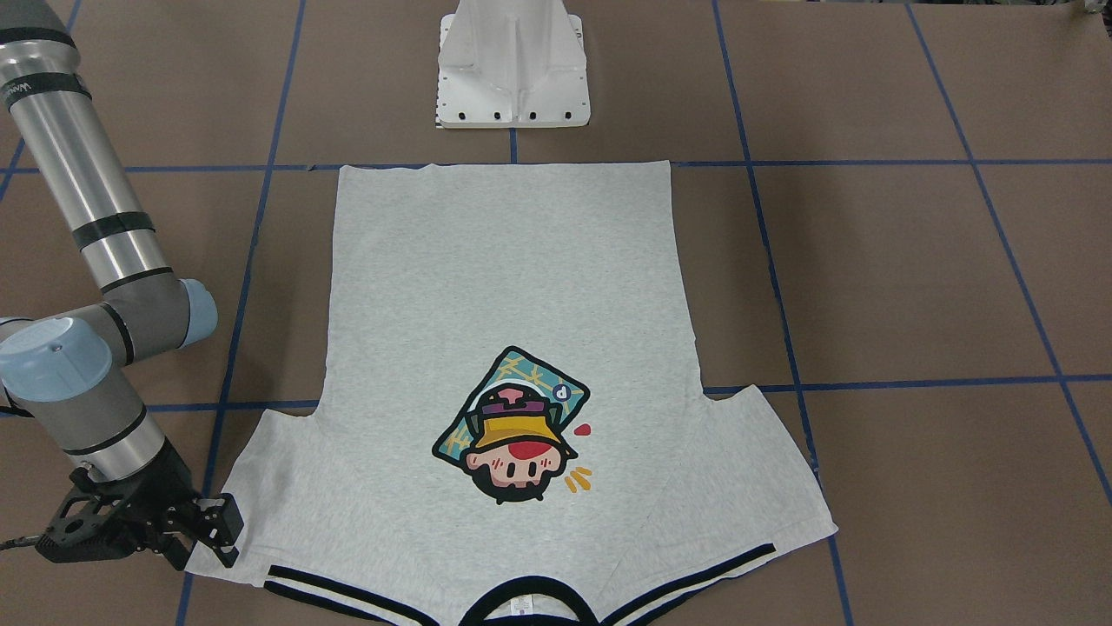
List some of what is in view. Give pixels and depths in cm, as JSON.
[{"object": "grey cartoon print t-shirt", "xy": [512, 420], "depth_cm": 81.6}]
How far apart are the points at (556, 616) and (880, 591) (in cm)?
40.6
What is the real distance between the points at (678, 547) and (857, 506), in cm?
24.6
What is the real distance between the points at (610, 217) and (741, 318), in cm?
25.8
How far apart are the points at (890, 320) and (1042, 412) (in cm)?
23.5
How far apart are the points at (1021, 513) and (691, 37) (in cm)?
93.4
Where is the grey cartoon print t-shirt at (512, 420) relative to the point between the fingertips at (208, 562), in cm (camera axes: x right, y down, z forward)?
35.4, -15.1, 10.4
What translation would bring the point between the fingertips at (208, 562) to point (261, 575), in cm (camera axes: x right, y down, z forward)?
5.9, 1.8, 0.9
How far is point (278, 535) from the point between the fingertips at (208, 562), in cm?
7.8
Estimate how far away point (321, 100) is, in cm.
103.9
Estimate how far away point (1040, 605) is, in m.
0.752
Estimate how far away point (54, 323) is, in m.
0.540
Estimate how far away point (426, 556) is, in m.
0.741
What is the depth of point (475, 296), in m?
0.893
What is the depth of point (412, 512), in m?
0.761
